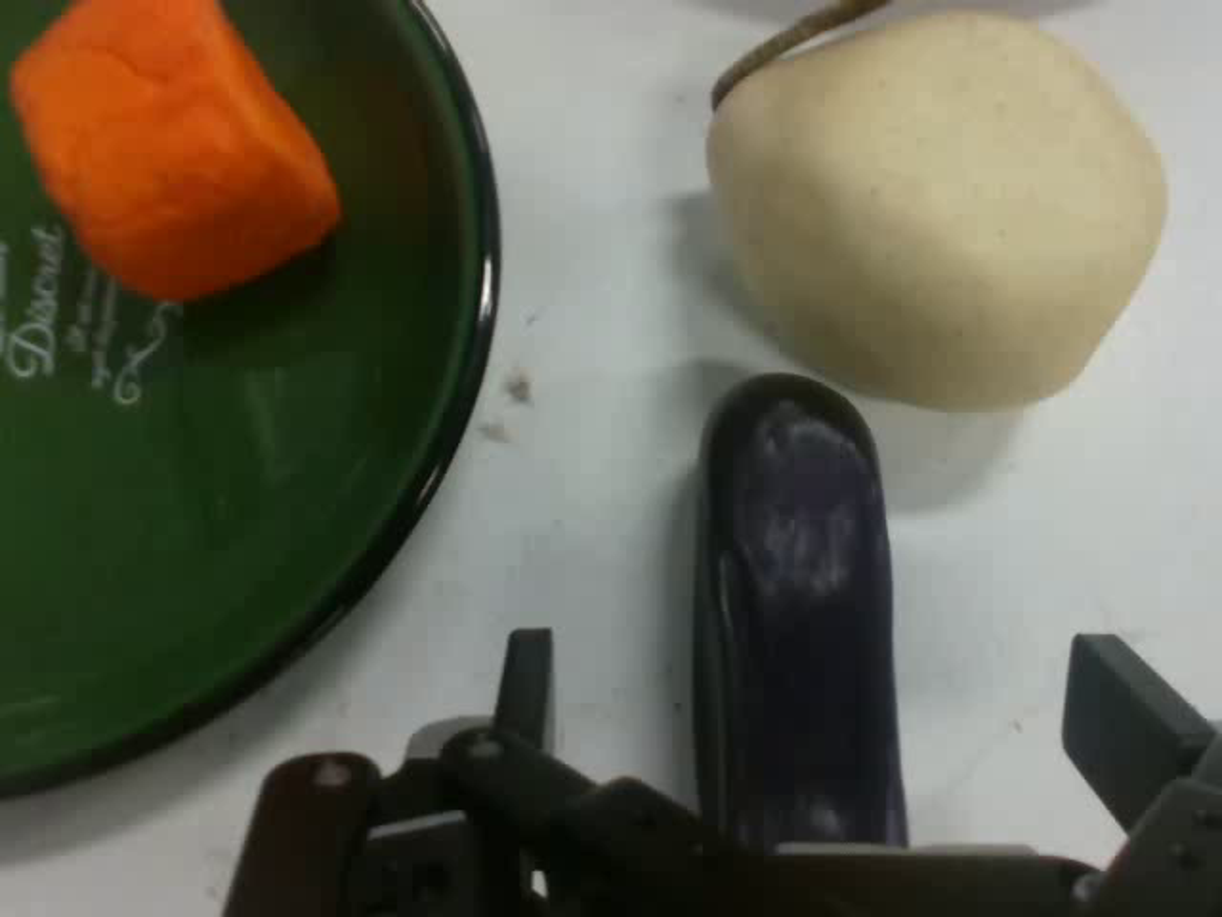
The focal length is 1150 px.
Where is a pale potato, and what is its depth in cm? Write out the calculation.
Location: (938, 203)
Edge pixels: (710, 180), (1159, 236)
Size in the image = √((1159 − 710)² + (236 − 180)²) = 452 px
Real size ≈ 8.7 cm
Distance from the camera = focal length × real size ÷ size in the image = 1150 × 8.7 ÷ 452 = 22.1 cm
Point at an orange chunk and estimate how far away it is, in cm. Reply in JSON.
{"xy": [174, 146], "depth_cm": 22.9}
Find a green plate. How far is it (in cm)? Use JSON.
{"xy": [287, 478], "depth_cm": 26.2}
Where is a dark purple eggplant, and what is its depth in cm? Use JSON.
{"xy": [795, 554], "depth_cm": 21.3}
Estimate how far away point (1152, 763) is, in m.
0.145
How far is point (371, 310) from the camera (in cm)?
26.8
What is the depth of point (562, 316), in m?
0.271
